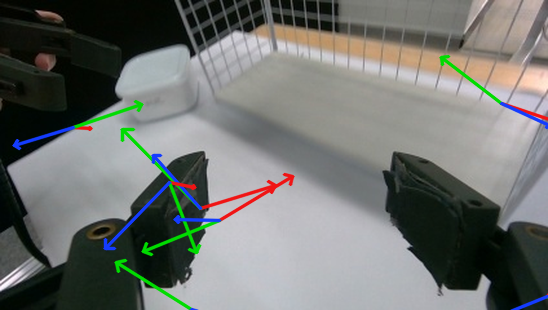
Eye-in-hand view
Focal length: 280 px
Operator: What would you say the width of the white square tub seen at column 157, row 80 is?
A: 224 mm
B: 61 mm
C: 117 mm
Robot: C
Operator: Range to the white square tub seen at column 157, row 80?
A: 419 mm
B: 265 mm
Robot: A
